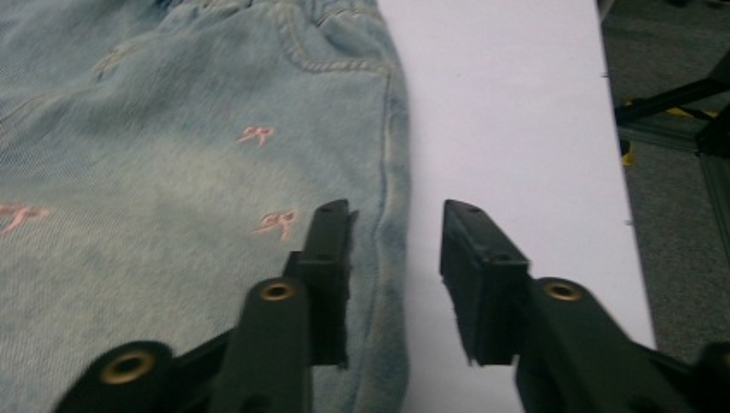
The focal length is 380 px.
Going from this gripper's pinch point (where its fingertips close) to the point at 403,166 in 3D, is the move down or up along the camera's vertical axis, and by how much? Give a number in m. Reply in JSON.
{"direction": "up", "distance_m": 0.027}

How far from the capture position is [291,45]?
0.749ft

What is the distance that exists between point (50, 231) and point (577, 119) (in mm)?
274

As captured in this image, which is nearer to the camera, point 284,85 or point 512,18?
point 284,85

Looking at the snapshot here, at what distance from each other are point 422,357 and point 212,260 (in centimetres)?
9.0

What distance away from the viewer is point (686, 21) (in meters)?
1.593

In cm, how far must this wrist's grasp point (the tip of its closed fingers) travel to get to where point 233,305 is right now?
6.5

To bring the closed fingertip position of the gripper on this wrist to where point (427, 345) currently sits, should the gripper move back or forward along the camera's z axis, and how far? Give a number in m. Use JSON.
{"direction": "forward", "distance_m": 0.034}

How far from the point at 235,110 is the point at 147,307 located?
114 mm

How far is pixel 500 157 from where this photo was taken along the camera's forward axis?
20.7 centimetres

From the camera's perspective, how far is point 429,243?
174 millimetres

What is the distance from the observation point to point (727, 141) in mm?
1110

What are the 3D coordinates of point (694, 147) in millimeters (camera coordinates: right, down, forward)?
(1041, -187, 1171)

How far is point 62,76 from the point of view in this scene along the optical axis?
0.694 feet

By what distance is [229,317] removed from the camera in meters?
0.128

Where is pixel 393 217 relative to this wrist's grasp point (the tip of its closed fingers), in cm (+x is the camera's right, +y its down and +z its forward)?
(0.4, -0.2, 5.4)

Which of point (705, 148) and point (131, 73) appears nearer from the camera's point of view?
point (131, 73)

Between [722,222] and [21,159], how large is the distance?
4.616 feet

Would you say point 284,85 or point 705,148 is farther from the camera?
point 705,148

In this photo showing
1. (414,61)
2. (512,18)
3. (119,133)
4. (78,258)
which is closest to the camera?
(78,258)

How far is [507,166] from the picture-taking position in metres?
0.203

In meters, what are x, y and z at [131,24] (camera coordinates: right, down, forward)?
(-0.147, -0.115, 0.235)

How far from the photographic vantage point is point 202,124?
0.195m

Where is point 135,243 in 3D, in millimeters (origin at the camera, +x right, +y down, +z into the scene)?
(-91, 15, 148)

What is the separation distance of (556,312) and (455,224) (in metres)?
0.036

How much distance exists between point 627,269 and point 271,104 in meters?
0.196

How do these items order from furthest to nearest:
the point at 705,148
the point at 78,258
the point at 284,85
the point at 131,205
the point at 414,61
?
the point at 705,148, the point at 414,61, the point at 284,85, the point at 131,205, the point at 78,258
